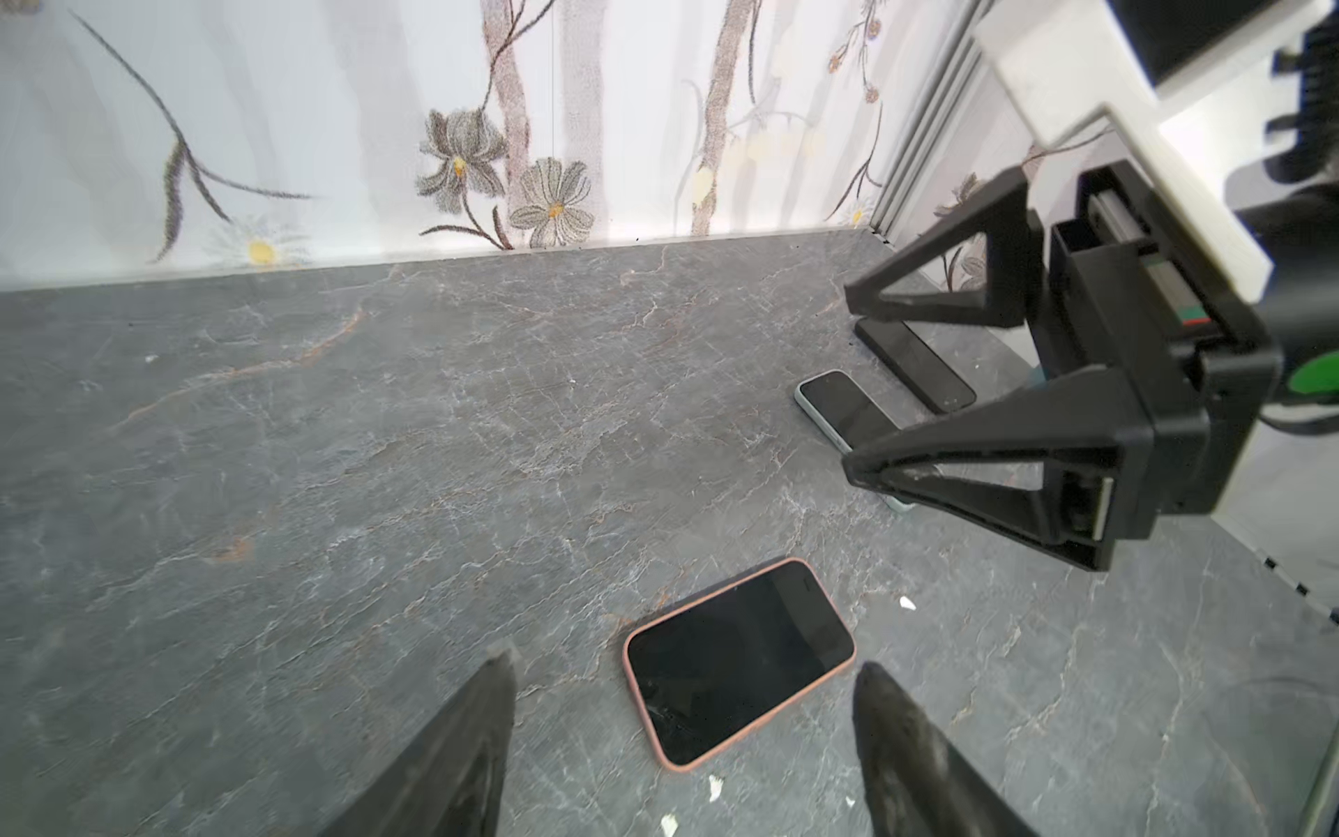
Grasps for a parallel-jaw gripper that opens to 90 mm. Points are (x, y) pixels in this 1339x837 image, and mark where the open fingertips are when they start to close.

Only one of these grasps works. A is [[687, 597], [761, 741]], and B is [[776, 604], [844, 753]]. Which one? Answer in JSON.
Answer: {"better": "A", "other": "finger_hits_object"}

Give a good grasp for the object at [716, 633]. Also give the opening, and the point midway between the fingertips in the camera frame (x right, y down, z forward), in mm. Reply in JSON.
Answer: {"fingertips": [[709, 585], [781, 730]], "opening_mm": 90, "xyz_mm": [37, 145, 304]}

